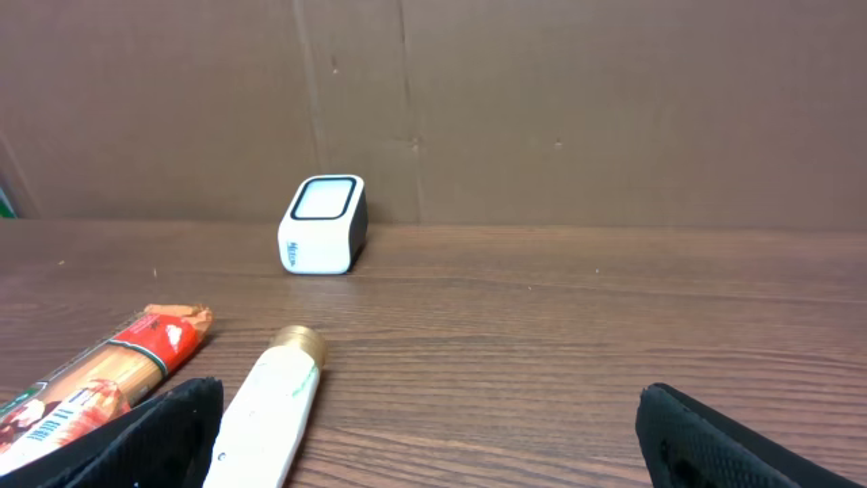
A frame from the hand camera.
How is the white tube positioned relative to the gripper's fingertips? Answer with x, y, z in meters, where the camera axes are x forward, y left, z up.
0.195, 0.110, -0.085
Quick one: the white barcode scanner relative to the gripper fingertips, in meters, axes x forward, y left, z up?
0.428, 0.126, 0.054
